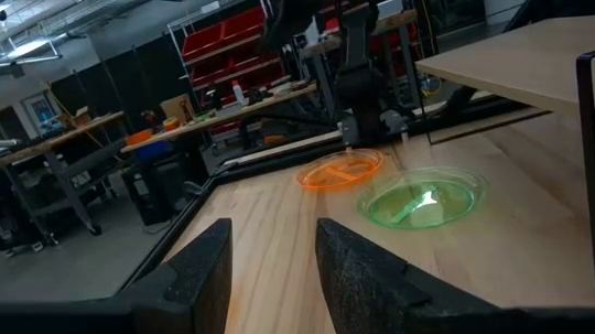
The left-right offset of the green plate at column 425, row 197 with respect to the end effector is 9 inches right.
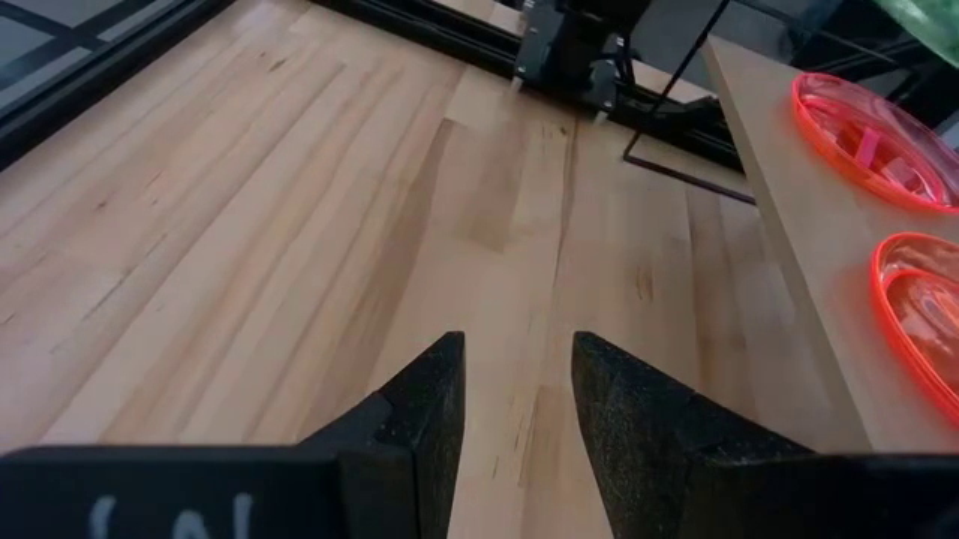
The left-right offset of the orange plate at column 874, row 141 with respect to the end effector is 12 inches right.
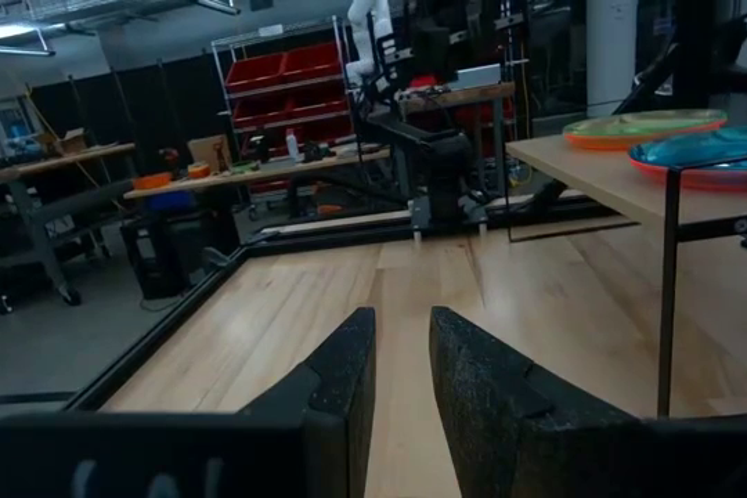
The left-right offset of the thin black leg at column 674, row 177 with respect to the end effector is 6 inches right.
